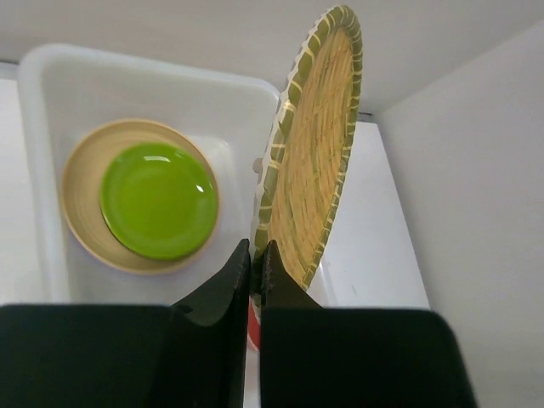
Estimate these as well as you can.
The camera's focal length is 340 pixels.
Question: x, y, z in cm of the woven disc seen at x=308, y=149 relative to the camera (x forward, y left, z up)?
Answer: (20.3, -2.2, 3.5)

